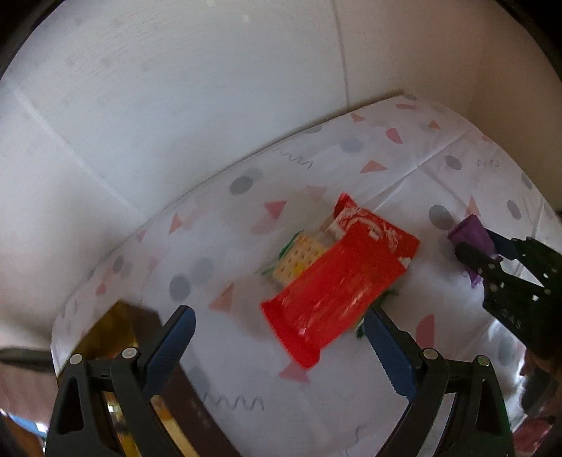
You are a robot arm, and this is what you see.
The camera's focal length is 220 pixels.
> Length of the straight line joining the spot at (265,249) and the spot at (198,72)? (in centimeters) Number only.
21.1
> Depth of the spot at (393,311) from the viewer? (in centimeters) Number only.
15.7
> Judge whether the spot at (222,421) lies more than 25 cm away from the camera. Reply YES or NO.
NO.
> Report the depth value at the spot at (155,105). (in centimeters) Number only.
17.3
